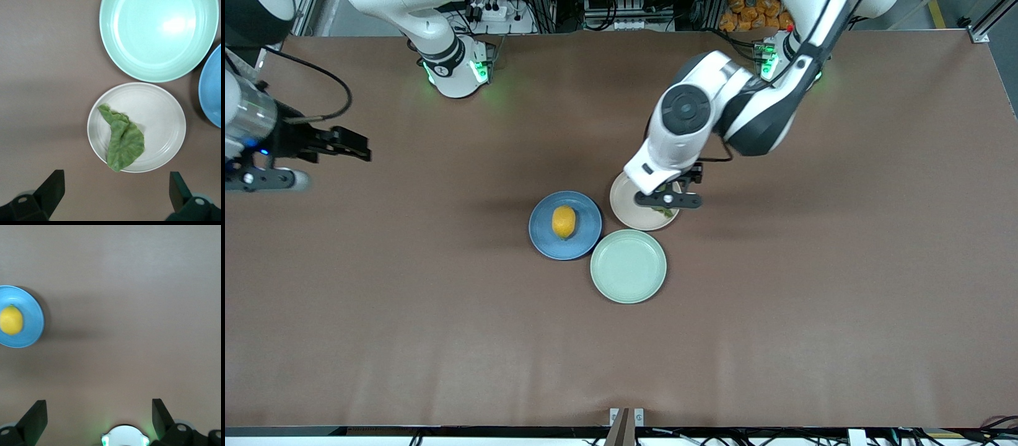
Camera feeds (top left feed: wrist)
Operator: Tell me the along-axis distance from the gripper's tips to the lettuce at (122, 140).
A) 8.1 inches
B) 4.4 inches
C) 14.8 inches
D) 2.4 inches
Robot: A
